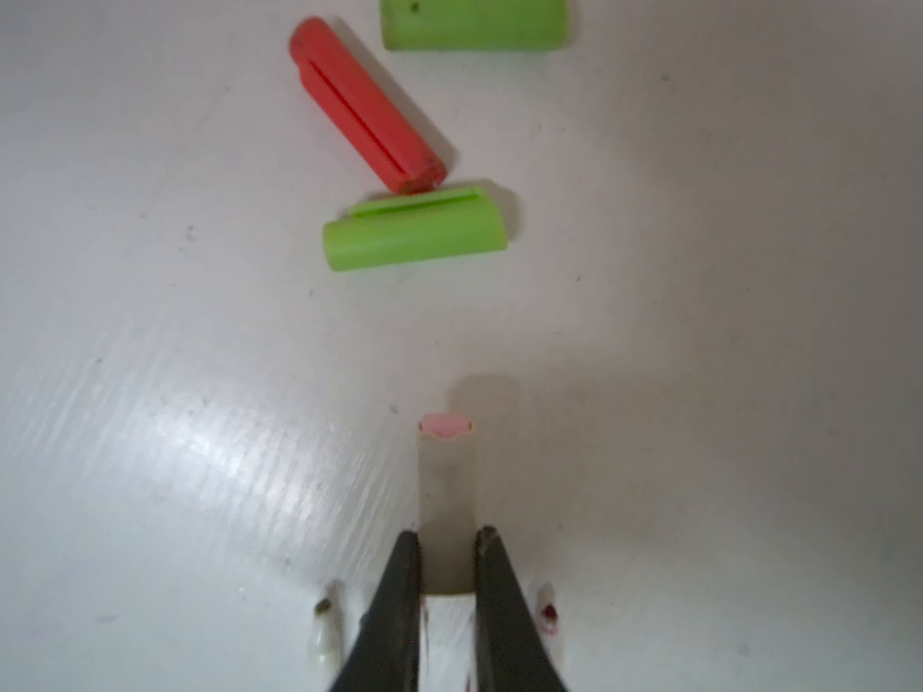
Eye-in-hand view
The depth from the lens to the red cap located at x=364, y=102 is 9 cm.
